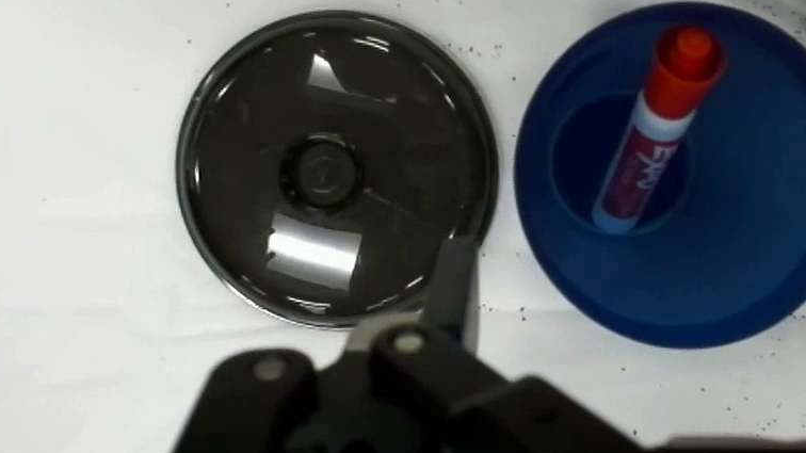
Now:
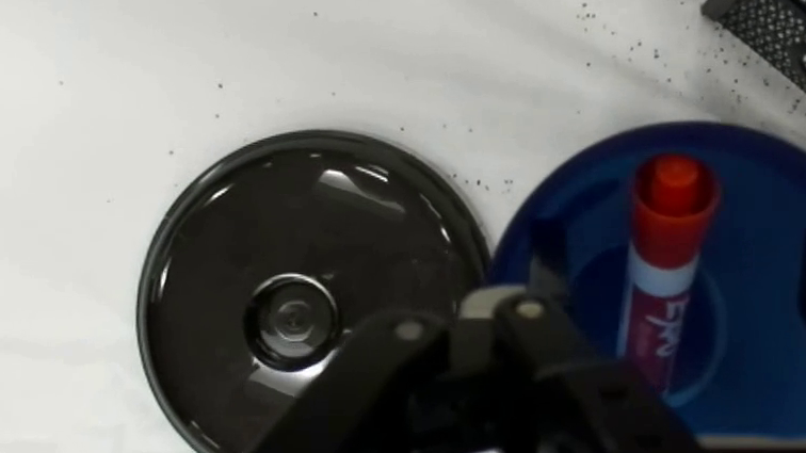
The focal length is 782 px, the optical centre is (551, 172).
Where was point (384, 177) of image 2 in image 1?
[386, 48]
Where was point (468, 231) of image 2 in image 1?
[467, 94]
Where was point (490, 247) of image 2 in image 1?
[488, 106]
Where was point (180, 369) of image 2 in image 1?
[223, 231]
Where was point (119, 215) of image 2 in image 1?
[149, 101]
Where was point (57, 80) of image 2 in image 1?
out of view
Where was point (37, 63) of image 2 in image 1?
out of view
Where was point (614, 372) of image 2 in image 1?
on the gripper
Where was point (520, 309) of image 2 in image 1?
on the gripper
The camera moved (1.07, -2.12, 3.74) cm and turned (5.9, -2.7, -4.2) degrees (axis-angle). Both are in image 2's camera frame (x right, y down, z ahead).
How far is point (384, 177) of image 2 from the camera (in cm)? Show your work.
Match in image 1: (386, 48)
Lens distortion: small
Without the rotation = (386, 48) rotated by (-5.9, 2.7, 4.2) degrees = (432, 120)
Shift in y = 120 - 177 = -57 px
Pixels from centre = 120 - 172 = -52 px
Depth = (focal length × move down - pixels from centre × move ahead) / shift = (782 × (-2.12) - (-52) × 3.74) / (-57) = (-1657.84 - (-194.48)) / (-57) = -1463.36 / (-57) = 25.7 cm
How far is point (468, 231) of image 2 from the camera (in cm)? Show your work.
Match in image 1: (467, 94)
Lens distortion: small
Without the rotation = (467, 94) rotated by (-5.9, 2.7, 4.2) degrees = (507, 170)
Shift in y = 170 - 231 = -61 px
Pixels from centre = 170 - 172 = -2 px
Depth = (focal length × move down - pixels from centre × move ahead) / shift = (782 × (-2.12) - (-2) × 3.74) / (-61) = (-1657.84 - (-7.48)) / (-61) = -1650.36 / (-61) = 27.1 cm
